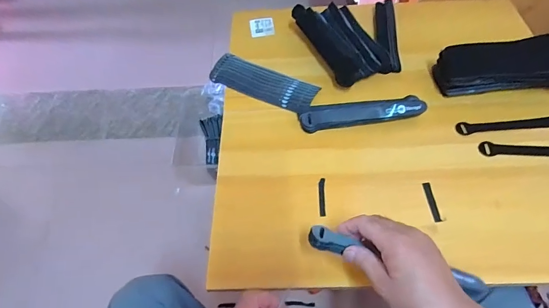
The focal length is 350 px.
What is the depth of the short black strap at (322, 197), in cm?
50.9
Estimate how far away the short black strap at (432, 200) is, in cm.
49.8
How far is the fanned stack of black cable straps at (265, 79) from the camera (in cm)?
63.1
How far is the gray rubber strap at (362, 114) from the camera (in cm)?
57.1
